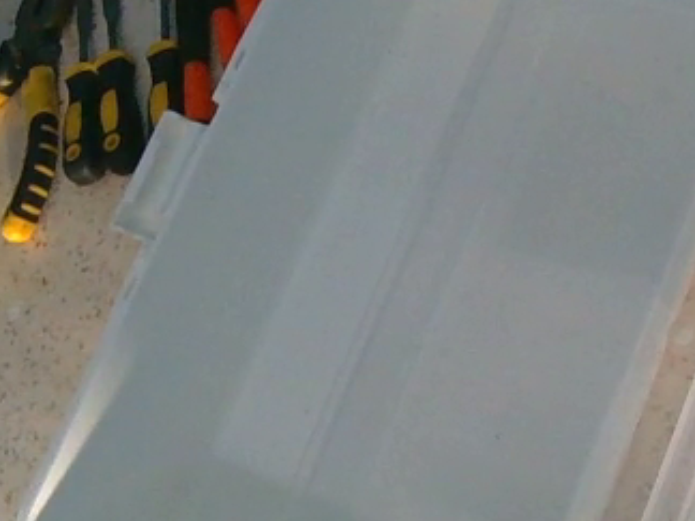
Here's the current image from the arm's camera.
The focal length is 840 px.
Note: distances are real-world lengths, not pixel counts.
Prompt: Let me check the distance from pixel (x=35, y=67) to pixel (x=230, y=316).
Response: 19.4 cm

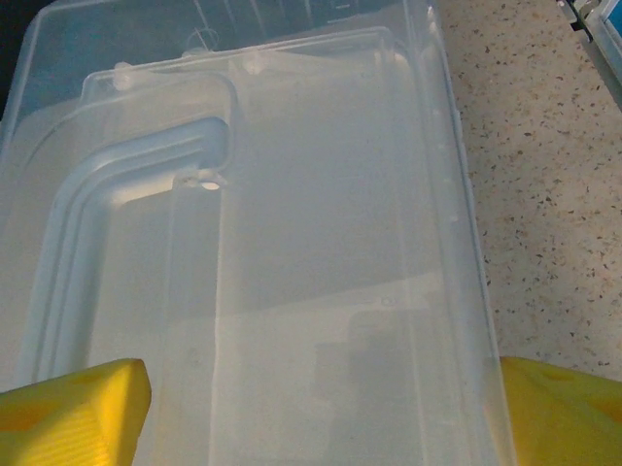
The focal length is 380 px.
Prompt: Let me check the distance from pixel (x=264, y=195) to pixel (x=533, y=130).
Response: 16.5 cm

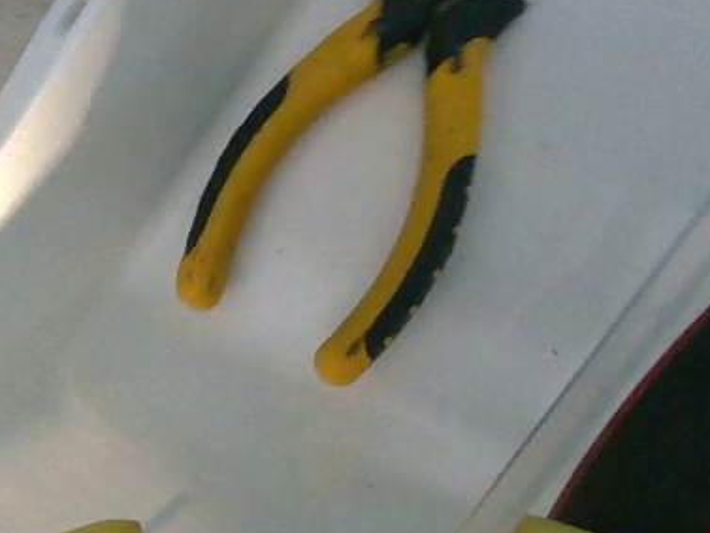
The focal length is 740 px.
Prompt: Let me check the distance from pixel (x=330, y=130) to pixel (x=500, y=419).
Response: 8.1 cm

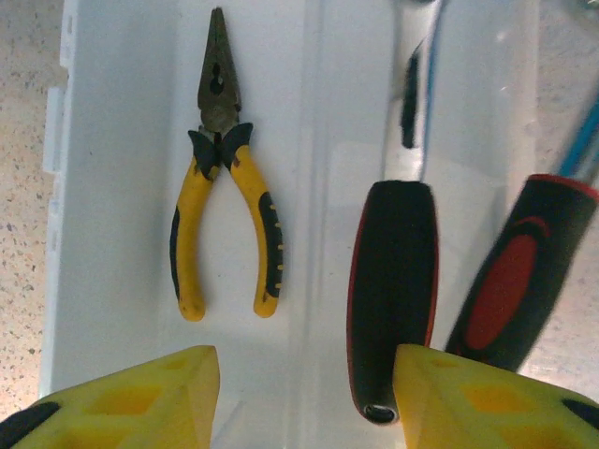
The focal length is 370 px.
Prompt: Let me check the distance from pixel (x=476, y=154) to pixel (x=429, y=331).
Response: 11.7 cm

